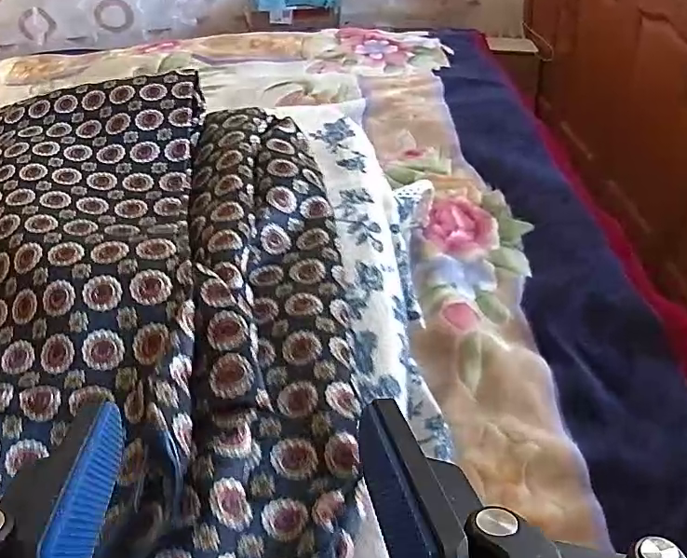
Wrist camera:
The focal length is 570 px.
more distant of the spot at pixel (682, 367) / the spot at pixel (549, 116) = The spot at pixel (549, 116)
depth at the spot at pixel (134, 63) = 130cm
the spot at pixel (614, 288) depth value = 69cm
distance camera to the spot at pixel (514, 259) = 73cm
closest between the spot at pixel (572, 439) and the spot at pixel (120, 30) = The spot at pixel (572, 439)
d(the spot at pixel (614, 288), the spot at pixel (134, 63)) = 115cm
